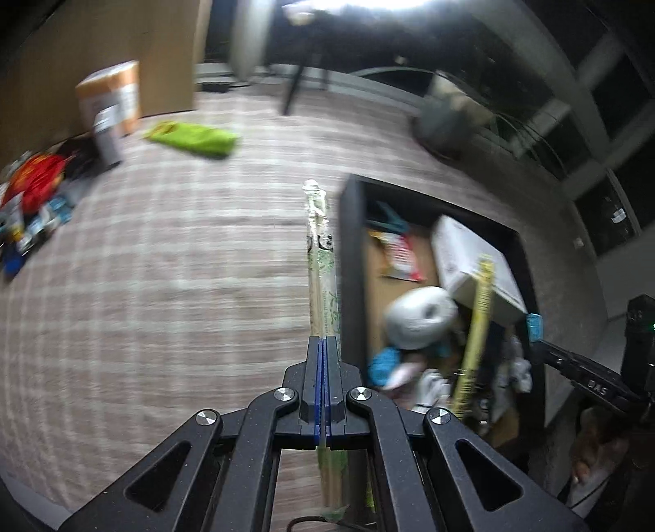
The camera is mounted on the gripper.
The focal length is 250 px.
Does the surface at (x=179, y=407) lie beyond 10 centimetres of the camera? -> yes
Does the surface at (x=295, y=164) lie beyond 10 centimetres of the camera? -> yes
Does the surface at (x=427, y=223) lie beyond 60 centimetres of the camera? -> no
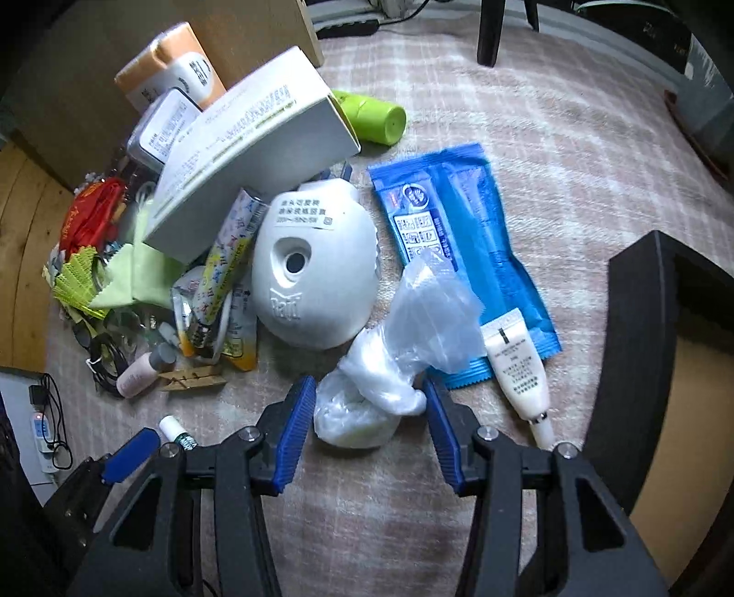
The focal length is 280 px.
Does the surface at (x=247, y=400) lie beyond 7 centimetres of the camera? -> yes
Does the surface at (x=472, y=443) lie beyond 3.2 centimetres of the camera? -> yes
Does the surface at (x=291, y=433) lie beyond 5.6 centimetres of the camera? -> yes
